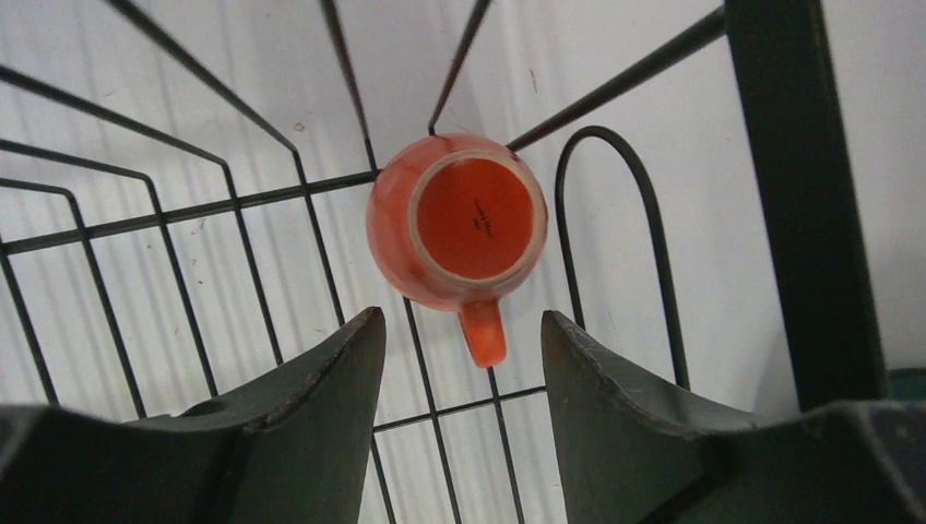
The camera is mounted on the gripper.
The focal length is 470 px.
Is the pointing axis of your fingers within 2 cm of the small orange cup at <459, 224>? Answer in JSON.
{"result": false}

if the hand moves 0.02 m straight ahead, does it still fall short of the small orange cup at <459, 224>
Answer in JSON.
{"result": false}

